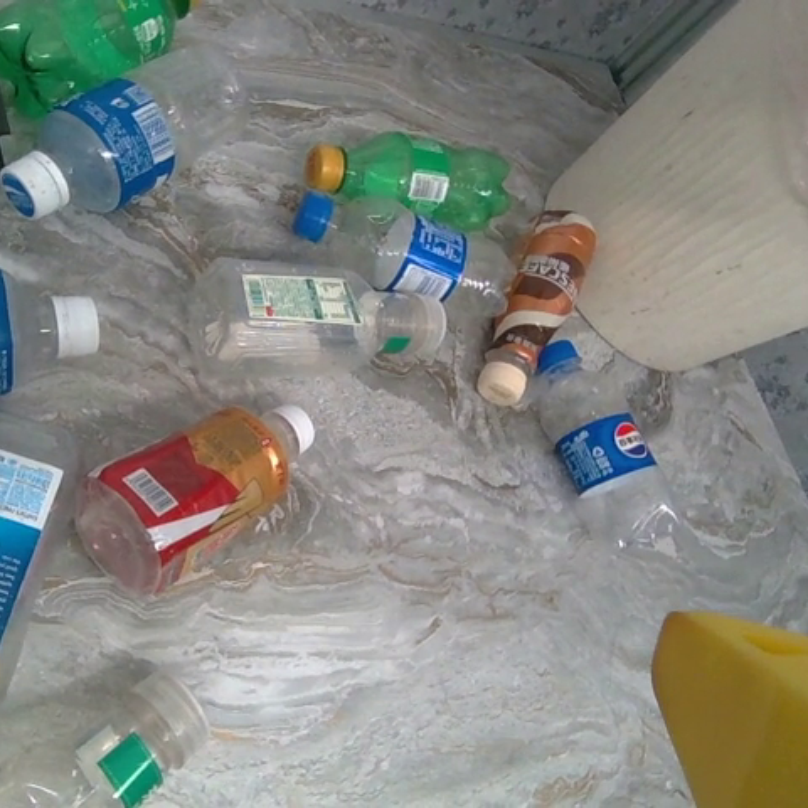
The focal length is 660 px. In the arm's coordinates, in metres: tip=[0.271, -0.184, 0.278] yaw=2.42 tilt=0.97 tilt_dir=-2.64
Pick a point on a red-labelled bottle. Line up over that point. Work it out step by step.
Red-labelled bottle: pixel (186, 494)
Going straight down, the gripper lands at: (73, 695)
Offset right in the image ~ 0.029 m
Offset up in the image ~ 0.082 m
Image right, in the arm's axes = (cos(yaw), sin(yaw)) = (cos(2.42), sin(2.42)) = (-0.751, 0.661)
Image up, in the arm's axes = (-sin(yaw), cos(yaw)) = (-0.661, -0.751)
Move = offset right * image right + offset up * image up = 0.029 * (-0.751, 0.661) + 0.082 * (-0.661, -0.751) = (-0.076, -0.042) m
Goal = tip + move = (0.271, -0.184) + (-0.076, -0.042) = (0.195, -0.226) m
Distance to move = sqrt((-0.076)**2 + (-0.042)**2) = 0.087 m
Lined up to begin with (within 0.02 m)? 0.087 >= 0.02, so no
